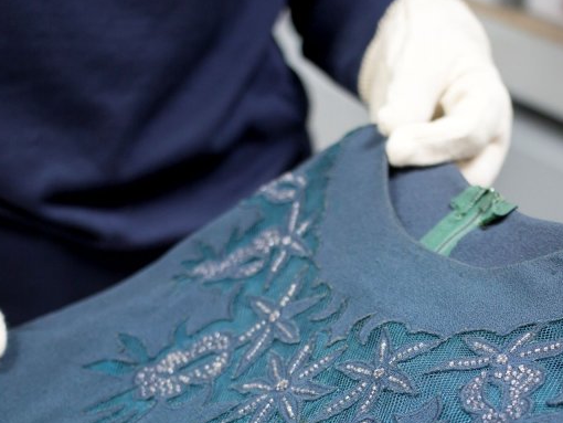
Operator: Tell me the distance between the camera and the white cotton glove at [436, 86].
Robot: 0.921 meters
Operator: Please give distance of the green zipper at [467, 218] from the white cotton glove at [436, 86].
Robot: 0.152 meters
